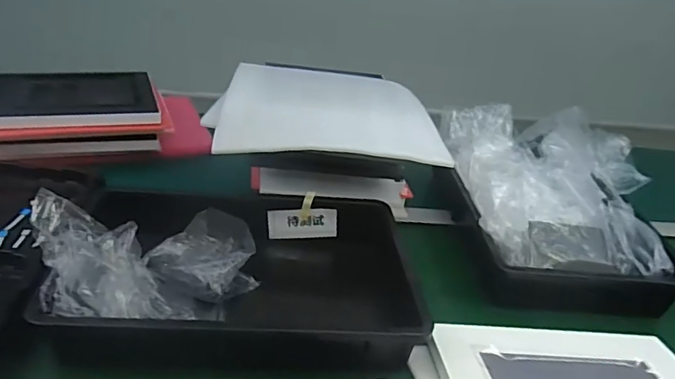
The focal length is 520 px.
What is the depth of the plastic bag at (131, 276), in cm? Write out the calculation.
Opposite edges: (40, 254), (256, 281)
True size ≈ 26.8 cm
Size in pixels = √((256 - 40)² + (281 - 254)²) = 218 px
Distance = focal length · true size / size in pixels = 520 · 26.8 / 218 = 63.9 cm
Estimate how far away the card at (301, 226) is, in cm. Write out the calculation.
Opposite edges: (267, 225), (337, 223)
True size ≈ 10.9 cm
Size in pixels = √((337 - 267)² + (225 - 223)²) = 70 px
Distance = focal length · true size / size in pixels = 520 · 10.9 / 70 = 81.0 cm
